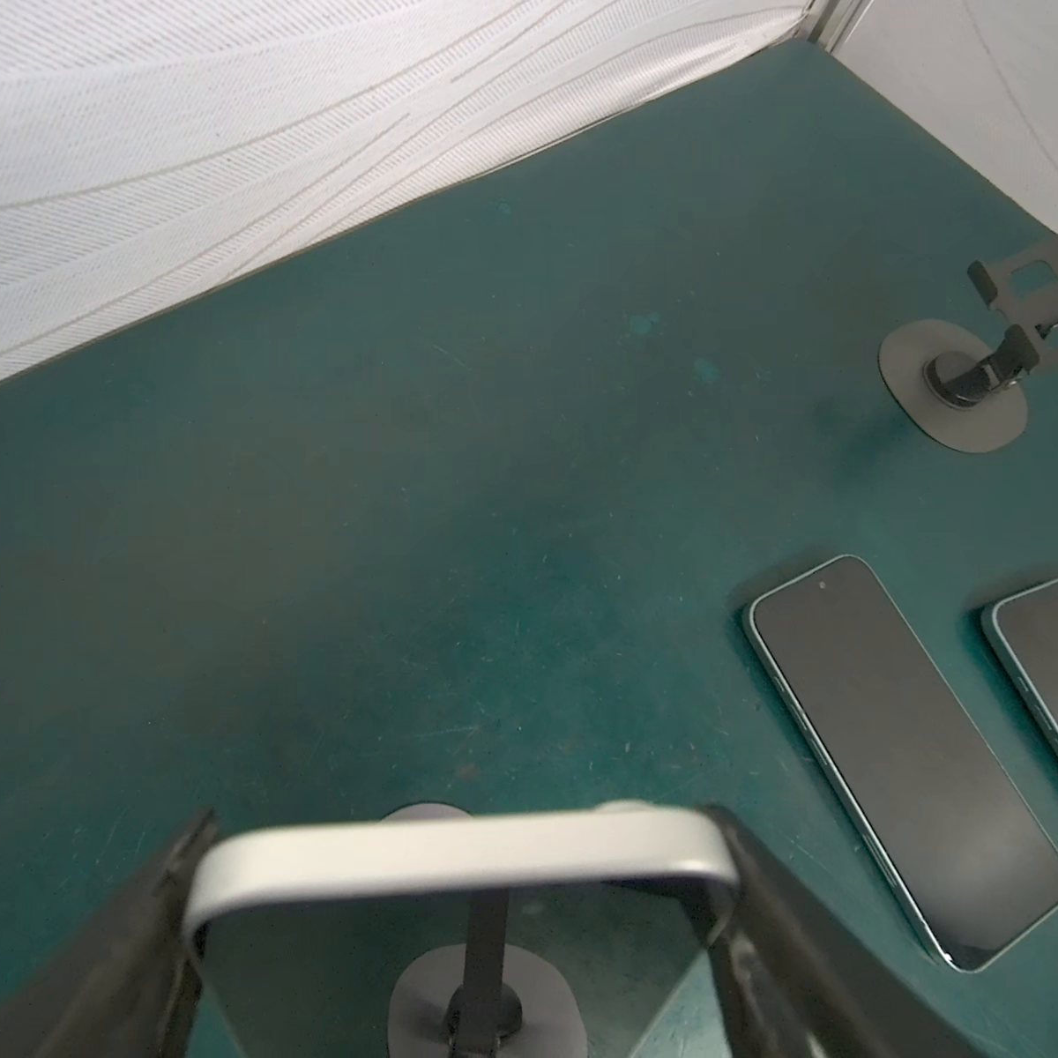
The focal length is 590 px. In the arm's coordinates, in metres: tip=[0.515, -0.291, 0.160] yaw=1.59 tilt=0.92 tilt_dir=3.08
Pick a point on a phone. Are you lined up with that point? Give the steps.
Phone: at (974, 868)
Where the gripper would land if it went straight down: (458, 845)
Offset right in the picture ≈ 0.221 m
Offset up in the picture ≈ -0.014 m
Picture right, in the arm's axes = (cos(yaw), sin(yaw)) = (cos(1.59), sin(1.59)) = (-0.019, 1.000)
Picture up, in the arm's axes = (-sin(yaw), cos(yaw)) = (-1.000, -0.019)
Move = offset right × picture right + offset up × picture up = 0.221 × (-0.019, 1.000) + (-0.014) × (-1.000, -0.019) = (0.010, 0.221) m
New position = tip + move = (0.515, -0.291) + (0.010, 0.221) = (0.525, -0.070) m
Length of the move = √(0.010² + 0.221²) = 0.221 m
Lined up (within 0.02 m)? 0.221 ≥ 0.02, so no
